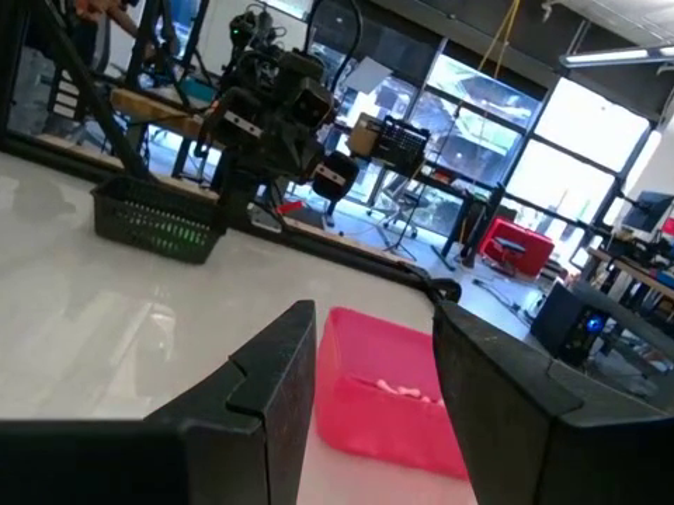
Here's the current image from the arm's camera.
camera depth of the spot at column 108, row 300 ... 0.42 m
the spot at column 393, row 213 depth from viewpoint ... 3.94 m
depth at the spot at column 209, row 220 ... 0.64 m
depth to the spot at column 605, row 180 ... 4.12 m
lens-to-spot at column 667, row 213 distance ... 3.41 m
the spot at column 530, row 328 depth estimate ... 3.41 m
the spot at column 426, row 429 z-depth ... 0.35 m
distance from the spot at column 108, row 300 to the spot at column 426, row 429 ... 0.30 m
